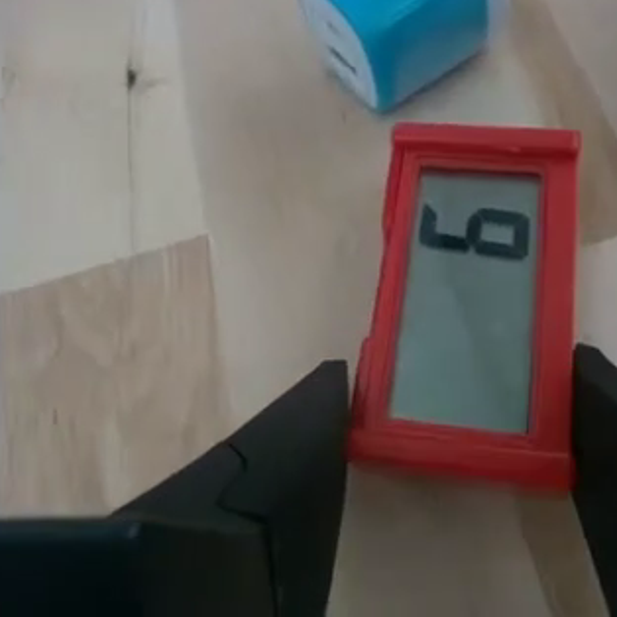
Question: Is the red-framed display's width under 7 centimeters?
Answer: yes

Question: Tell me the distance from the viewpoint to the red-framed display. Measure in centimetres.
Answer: approximately 9.9 centimeters

